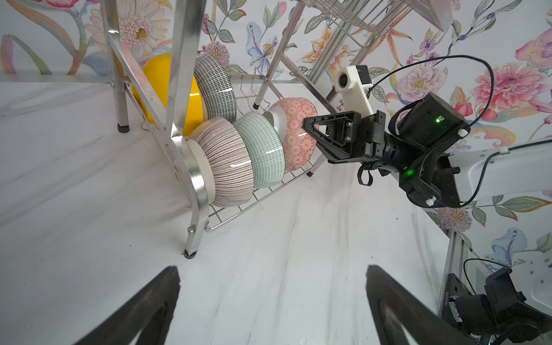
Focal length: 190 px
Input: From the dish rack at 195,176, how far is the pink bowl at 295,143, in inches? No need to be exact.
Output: ~6 inches
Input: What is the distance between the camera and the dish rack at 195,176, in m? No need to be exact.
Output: Close to 0.17 meters.
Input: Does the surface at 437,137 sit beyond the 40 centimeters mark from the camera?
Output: no
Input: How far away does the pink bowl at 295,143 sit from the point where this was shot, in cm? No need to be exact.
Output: About 28 centimeters.
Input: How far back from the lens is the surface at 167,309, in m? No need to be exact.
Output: I'd estimate 0.09 meters.
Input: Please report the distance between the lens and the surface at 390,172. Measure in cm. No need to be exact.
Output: Approximately 34 centimeters.
